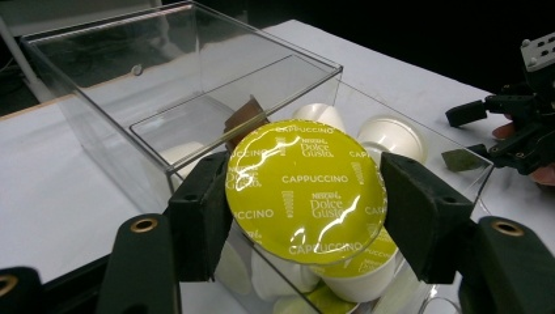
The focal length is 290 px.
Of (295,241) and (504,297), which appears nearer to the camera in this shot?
(504,297)

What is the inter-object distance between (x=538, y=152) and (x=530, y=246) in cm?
26.3

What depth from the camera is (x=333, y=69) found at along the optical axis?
0.216 meters

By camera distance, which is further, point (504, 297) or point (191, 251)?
point (191, 251)

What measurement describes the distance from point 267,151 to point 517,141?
11.25 inches

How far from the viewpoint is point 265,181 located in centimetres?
9.1

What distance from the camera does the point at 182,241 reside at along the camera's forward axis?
7.2cm

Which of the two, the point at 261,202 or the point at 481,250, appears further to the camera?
the point at 261,202

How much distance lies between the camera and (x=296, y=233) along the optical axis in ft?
0.277

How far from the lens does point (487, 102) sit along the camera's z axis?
1.111ft

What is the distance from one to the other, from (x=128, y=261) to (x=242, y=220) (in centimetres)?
3.5

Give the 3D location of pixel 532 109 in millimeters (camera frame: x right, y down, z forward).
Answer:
(250, -47, 277)

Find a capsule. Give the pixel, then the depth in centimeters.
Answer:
[305,190], 9.0 centimeters

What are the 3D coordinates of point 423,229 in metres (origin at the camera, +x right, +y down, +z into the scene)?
(0.039, 0.019, 0.075)

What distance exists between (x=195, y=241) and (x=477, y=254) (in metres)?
0.067

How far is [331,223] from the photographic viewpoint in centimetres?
8.6

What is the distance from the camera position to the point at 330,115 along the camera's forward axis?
209 millimetres

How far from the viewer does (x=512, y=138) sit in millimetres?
273
